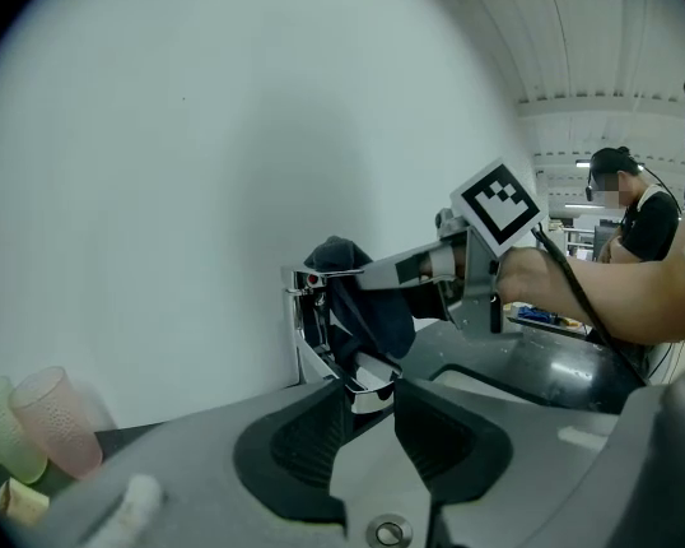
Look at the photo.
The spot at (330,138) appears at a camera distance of 27 cm.
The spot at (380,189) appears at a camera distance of 33 cm.
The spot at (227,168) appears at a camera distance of 20 cm.
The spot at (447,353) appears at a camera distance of 29 cm.
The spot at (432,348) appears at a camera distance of 32 cm.
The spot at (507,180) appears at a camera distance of 12 cm.
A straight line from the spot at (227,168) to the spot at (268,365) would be 25 cm long.
